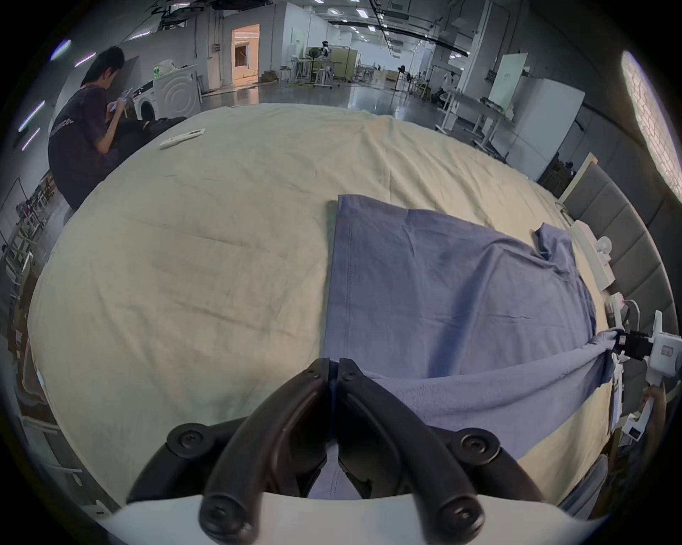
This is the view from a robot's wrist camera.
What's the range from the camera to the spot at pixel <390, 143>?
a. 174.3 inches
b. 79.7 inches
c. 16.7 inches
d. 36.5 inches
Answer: c
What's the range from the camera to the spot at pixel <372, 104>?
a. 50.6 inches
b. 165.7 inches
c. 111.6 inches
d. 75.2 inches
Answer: c
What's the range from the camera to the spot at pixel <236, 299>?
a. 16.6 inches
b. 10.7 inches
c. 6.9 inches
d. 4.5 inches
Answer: c
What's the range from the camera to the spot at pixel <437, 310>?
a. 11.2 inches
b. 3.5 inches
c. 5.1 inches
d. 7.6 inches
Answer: d
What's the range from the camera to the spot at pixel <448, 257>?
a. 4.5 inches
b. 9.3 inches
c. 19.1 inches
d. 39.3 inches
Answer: b
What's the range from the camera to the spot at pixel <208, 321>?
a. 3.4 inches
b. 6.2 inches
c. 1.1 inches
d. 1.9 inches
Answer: b
